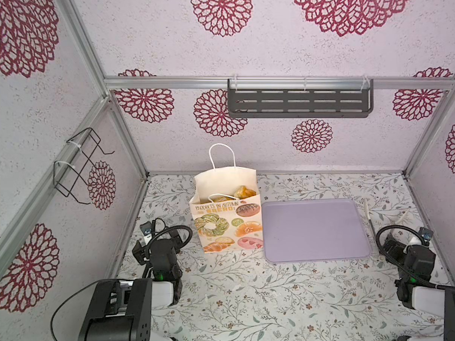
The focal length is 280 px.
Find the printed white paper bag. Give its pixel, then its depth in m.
(226, 209), 0.830 m
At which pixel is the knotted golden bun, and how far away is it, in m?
(242, 193), 0.900 m
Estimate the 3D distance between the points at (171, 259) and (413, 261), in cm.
63.0
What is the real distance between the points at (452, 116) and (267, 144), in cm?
68.8
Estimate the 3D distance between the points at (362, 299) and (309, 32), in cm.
84.0
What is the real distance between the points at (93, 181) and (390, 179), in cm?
115.7
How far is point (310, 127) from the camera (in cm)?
111.9
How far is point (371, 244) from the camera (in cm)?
100.9
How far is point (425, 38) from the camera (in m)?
0.859
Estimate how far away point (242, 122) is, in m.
1.095
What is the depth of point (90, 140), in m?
0.855
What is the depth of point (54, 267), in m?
0.754
